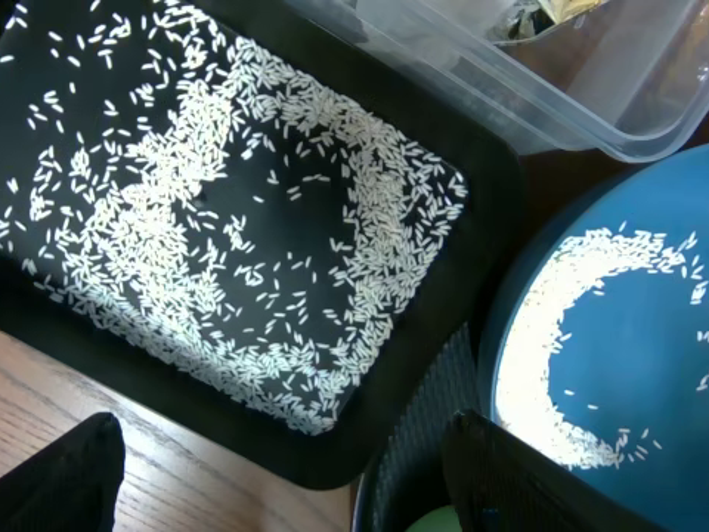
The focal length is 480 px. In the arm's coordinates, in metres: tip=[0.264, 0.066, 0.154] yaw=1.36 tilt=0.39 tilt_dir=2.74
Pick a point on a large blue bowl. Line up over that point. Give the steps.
Large blue bowl: pixel (634, 361)
Where the gripper would land: (261, 307)
Offset right in the image ≈ 0.209 m
Offset up in the image ≈ -0.030 m
Image right, in the arm's axes = (cos(yaw), sin(yaw)) = (cos(1.36), sin(1.36)) = (0.209, 0.978)
Image up, in the arm's axes = (-sin(yaw), cos(yaw)) = (-0.978, 0.209)
Move = offset right · image right + offset up · image up = 0.209 · (0.209, 0.978) + (-0.030) · (-0.978, 0.209) = (0.073, 0.198) m
Goal = tip + move = (0.264, 0.066) + (0.073, 0.198) = (0.337, 0.264) m
Length of the move = √(0.073² + 0.198²) = 0.211 m
Lined up to begin with (within 0.02 m)? 0.211 ≥ 0.02, so no
